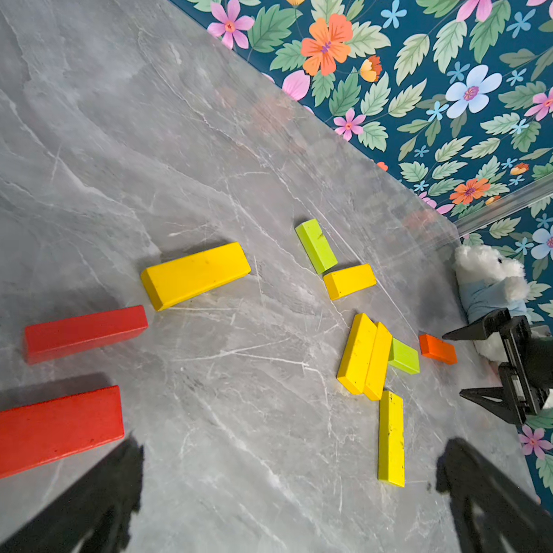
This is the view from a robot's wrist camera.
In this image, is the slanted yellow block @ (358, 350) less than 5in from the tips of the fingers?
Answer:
no
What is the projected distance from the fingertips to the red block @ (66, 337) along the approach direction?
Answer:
approx. 3.1in
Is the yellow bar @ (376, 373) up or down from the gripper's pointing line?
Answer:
down
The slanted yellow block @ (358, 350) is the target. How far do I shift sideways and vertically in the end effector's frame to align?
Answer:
2.7in right, then 5.6in down
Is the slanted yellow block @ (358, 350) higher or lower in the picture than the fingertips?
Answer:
higher
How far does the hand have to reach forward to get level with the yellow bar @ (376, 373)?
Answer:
approx. 8.6in
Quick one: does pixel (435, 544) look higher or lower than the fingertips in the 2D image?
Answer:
lower
